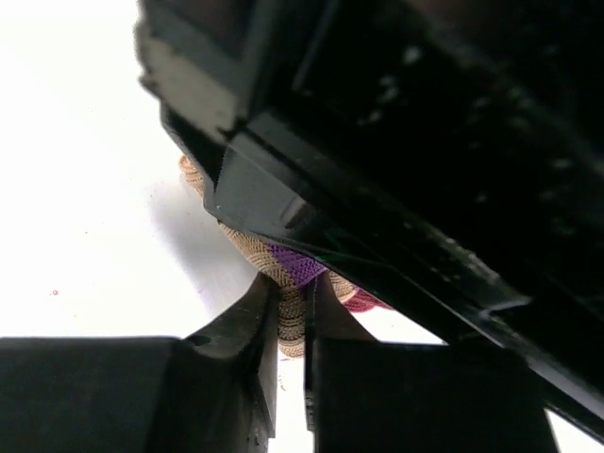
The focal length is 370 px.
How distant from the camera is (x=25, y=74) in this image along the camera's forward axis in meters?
0.10

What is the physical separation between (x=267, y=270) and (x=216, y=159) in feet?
0.17

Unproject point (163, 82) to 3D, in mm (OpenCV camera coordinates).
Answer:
(-13, -12, 32)

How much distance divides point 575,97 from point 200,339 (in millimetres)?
71

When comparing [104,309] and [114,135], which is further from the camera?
[104,309]

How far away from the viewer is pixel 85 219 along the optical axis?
0.12 m

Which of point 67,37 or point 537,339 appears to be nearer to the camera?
point 537,339

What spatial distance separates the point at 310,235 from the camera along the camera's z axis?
88 mm

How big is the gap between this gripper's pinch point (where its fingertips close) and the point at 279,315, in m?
0.05

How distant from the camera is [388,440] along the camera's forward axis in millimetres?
29

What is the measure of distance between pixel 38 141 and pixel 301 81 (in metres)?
0.12

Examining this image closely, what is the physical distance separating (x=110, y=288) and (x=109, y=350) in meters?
0.12

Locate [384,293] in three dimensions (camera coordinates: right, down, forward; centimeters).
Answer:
(1.6, 1.5, 7.9)

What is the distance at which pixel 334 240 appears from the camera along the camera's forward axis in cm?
8.3

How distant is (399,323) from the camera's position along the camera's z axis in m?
0.21

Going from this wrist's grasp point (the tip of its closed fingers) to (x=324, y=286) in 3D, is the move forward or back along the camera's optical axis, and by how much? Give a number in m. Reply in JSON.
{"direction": "back", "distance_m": 0.035}

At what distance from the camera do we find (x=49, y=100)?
0.353ft

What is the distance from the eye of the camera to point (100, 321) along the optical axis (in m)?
0.14

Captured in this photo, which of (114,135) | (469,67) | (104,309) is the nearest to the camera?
(469,67)

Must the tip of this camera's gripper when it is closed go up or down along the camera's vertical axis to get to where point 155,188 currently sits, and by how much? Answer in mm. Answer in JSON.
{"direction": "up", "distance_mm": 31}

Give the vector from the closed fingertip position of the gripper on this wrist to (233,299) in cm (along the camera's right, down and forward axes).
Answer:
(-2.7, 1.4, 1.0)

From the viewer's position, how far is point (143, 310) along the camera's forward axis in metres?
0.15

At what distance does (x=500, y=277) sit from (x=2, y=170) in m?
0.14

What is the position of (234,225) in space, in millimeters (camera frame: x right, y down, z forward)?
(-23, 0, 112)

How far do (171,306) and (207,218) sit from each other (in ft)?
0.13

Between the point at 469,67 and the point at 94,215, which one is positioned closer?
the point at 469,67

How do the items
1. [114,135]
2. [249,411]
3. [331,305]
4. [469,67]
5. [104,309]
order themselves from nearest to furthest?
[469,67] < [249,411] < [331,305] < [114,135] < [104,309]
